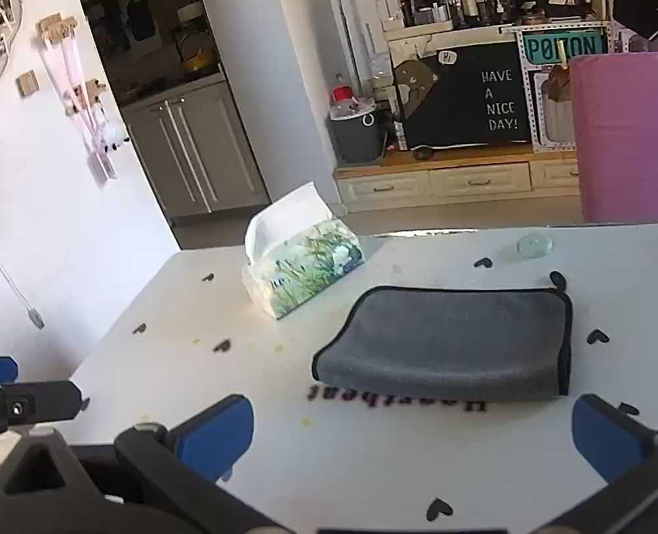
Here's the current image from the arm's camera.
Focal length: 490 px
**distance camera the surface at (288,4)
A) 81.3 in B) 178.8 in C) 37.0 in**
A

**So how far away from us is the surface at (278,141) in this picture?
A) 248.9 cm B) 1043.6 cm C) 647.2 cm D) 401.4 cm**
A

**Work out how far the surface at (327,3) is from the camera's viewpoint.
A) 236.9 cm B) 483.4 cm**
A

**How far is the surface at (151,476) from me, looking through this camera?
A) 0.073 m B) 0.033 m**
A

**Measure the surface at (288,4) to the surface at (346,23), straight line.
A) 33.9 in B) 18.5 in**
B

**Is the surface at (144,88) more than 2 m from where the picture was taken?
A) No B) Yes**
B

